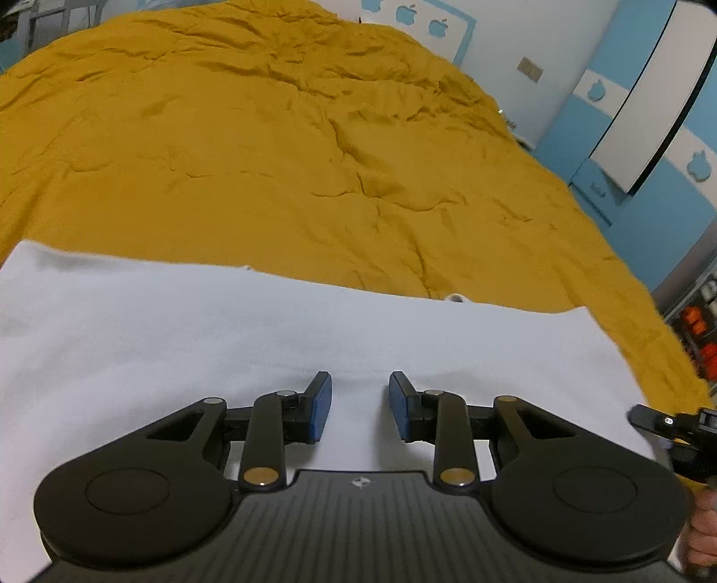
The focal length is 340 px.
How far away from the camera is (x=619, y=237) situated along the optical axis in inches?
49.16

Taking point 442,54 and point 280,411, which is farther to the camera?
point 442,54

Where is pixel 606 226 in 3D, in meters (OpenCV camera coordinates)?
(1.244, -0.367, 1.320)

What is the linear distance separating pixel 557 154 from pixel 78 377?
7.232ft

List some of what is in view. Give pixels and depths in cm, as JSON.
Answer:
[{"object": "crumpled yellow cover", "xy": [278, 148], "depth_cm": 31.3}, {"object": "white garment", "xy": [224, 341], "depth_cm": 13.6}]

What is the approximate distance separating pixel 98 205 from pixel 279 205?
14.1 centimetres

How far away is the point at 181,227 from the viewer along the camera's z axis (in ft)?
0.642

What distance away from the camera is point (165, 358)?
0.121 metres

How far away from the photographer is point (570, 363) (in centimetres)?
19.8

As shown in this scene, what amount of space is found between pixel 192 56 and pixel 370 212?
659mm

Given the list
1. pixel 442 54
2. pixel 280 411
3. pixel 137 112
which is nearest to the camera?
pixel 280 411

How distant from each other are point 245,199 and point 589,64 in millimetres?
2253

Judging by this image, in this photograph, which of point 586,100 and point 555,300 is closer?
point 555,300

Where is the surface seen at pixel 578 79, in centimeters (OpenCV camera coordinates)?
(134.8, -135.2, 138.9)

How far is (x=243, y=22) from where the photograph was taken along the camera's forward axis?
69.8 centimetres

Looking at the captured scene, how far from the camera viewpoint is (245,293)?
15.5 centimetres

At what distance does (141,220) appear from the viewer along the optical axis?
18.6 centimetres

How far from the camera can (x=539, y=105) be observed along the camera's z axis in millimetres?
1550
